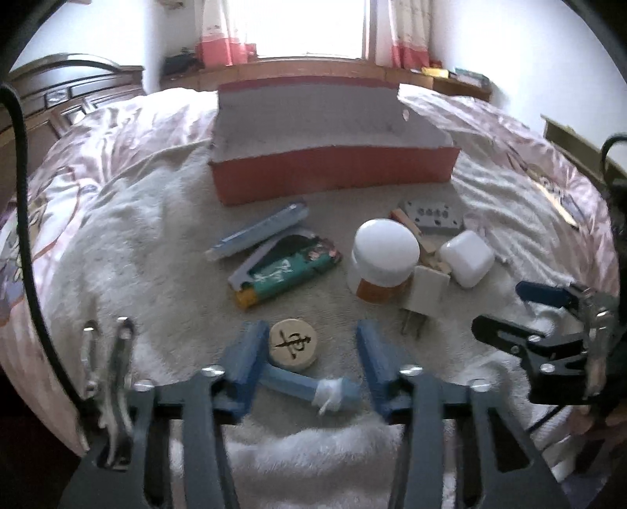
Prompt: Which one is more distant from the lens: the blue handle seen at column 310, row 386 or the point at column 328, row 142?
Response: The point at column 328, row 142 lies farther out.

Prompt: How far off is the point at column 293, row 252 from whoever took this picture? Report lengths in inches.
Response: 6.6 inches from the camera.

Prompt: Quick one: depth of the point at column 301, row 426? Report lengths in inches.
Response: Depth: 4.3 inches.

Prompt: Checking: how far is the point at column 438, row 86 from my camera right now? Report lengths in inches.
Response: The depth is 65.9 inches.

